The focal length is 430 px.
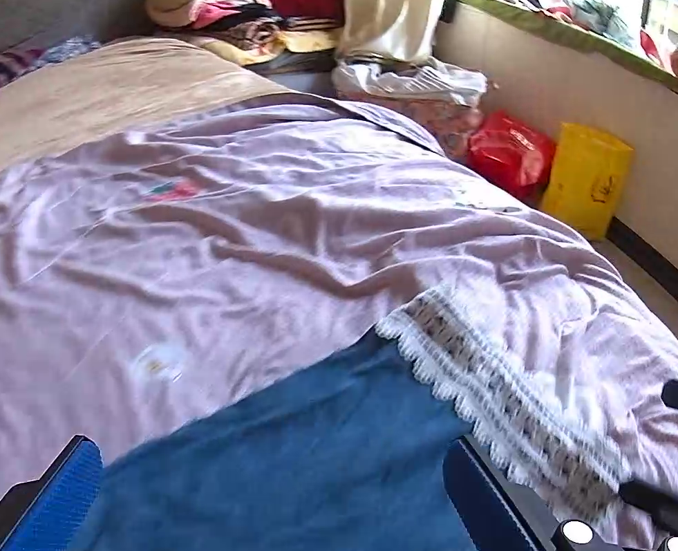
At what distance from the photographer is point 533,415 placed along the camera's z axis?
250 mm

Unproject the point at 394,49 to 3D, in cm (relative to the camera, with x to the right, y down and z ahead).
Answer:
(24.3, -87.8, 148.6)

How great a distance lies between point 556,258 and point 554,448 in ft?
0.738

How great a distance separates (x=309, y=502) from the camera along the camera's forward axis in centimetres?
19.5

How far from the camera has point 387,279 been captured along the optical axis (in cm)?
33.7

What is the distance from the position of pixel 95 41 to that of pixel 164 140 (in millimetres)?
1414

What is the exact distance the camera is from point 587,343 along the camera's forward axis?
319 mm

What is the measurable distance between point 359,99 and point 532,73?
2.349 ft

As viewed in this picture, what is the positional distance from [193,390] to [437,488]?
0.162 m

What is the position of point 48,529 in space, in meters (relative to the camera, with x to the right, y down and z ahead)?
(-0.059, 0.052, 0.061)

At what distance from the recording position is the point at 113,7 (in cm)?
142.6

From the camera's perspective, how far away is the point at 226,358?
0.277m

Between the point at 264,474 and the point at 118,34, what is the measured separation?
78.39 inches

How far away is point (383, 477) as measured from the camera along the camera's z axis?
21.3 cm

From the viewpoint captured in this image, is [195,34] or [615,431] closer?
[615,431]

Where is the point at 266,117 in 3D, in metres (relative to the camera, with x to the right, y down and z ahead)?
(-0.097, -0.228, 0.577)

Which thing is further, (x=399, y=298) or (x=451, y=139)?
(x=451, y=139)

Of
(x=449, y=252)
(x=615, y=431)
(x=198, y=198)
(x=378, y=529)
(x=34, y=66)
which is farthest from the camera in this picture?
(x=34, y=66)

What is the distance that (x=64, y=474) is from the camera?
74 millimetres

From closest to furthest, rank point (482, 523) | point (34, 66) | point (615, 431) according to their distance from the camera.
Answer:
point (482, 523) < point (615, 431) < point (34, 66)

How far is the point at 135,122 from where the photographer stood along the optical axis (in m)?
0.640

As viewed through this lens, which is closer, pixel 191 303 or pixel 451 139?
pixel 191 303

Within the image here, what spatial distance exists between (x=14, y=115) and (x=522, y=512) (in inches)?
44.76
